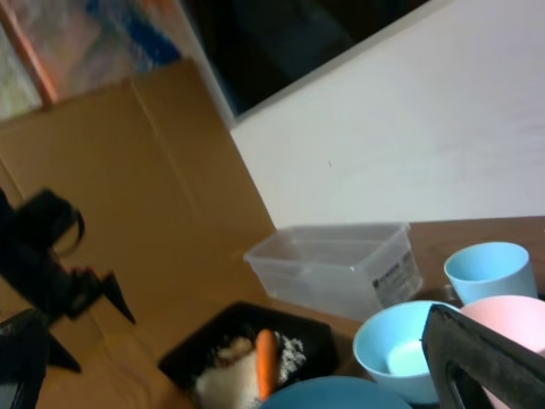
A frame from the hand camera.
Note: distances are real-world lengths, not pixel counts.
How long would a straight line from the point at (131, 336) to the point at (0, 98) be?
662 mm.

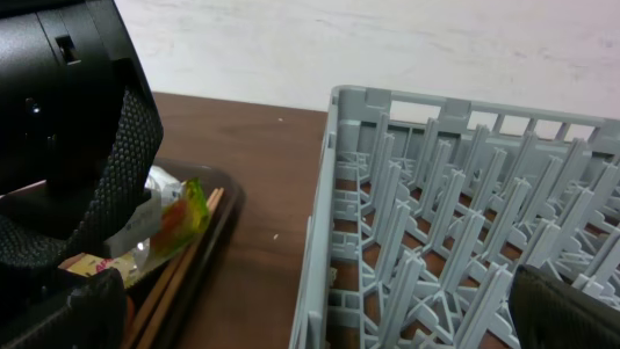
How long would a straight line from the point at (12, 67) to the point at (242, 16) be?
502 mm.

